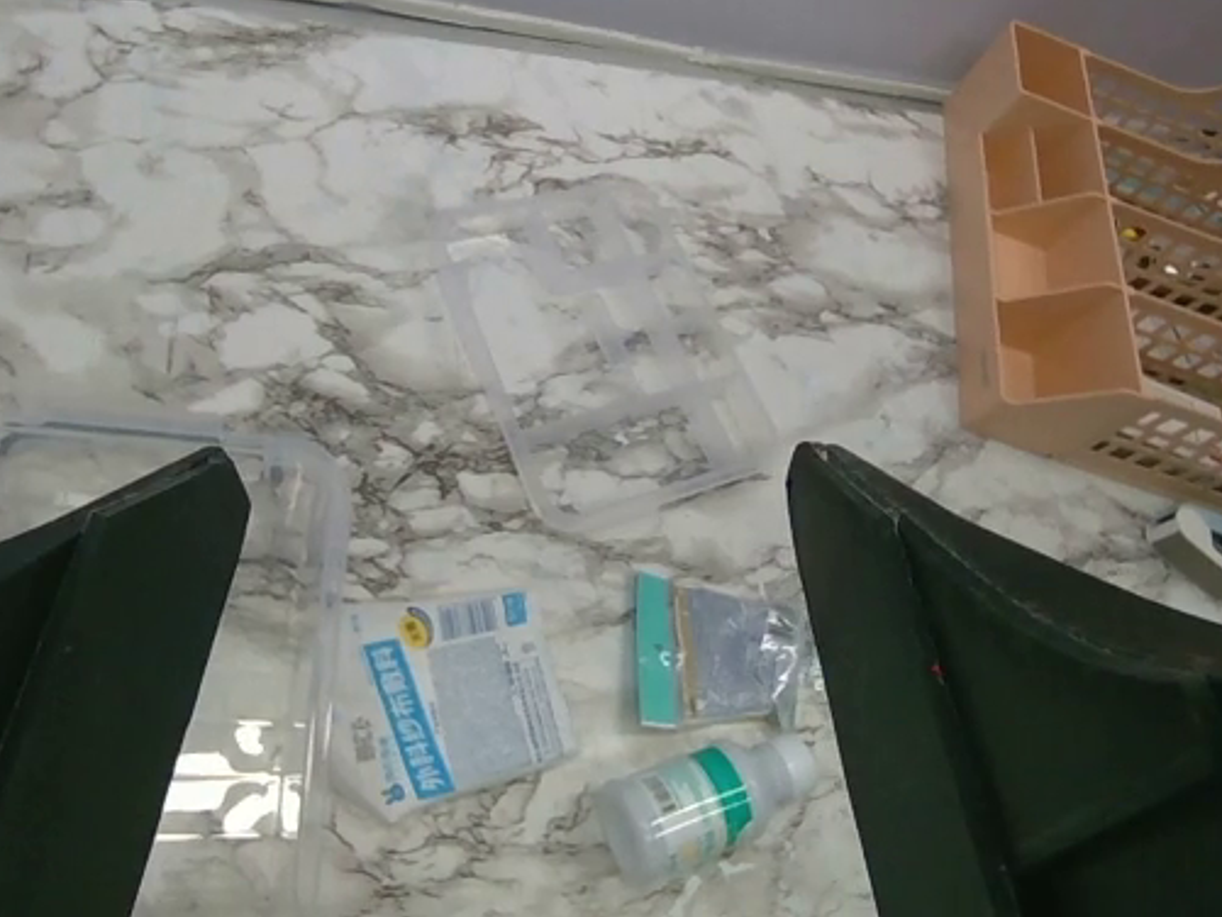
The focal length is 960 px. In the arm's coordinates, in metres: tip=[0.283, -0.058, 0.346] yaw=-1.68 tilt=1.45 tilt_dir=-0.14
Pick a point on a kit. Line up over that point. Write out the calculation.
Kit: pixel (462, 703)
Spot straight below the gripper: (325, 785)
Gap right in the image ≈ 0.057 m
Gap up in the image ≈ 0.034 m
Image right, in the arm's axes = (cos(yaw), sin(yaw)) = (cos(-1.68), sin(-1.68)) = (-0.109, -0.994)
Image up, in the arm's axes = (-sin(yaw), cos(yaw)) = (0.994, -0.109)
Move = gap right × image right + gap up × image up = 0.057 × (-0.109, -0.994) + 0.034 × (0.994, -0.109) = (0.028, -0.060) m
New position = tip + move = (0.283, -0.058) + (0.028, -0.060) = (0.311, -0.118) m
Distance to move = √(0.028² + (-0.060)²) = 0.066 m
Lined up before the move (within 0.02 m)? 0.066 ≥ 0.02, so no
